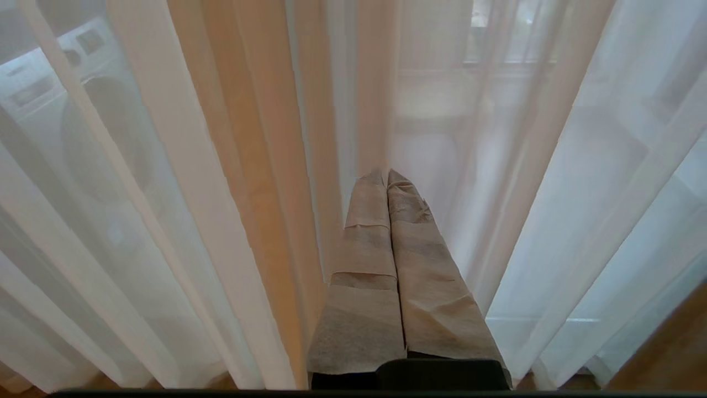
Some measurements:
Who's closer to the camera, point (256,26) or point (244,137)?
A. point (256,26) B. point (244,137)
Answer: A
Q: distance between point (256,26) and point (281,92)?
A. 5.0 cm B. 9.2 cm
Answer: B
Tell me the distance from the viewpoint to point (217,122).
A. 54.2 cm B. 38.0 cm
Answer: A
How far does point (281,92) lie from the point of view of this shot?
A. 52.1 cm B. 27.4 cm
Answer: A
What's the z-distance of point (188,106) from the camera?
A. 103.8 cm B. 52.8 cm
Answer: B
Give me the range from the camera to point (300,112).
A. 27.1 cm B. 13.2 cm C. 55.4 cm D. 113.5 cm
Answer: C
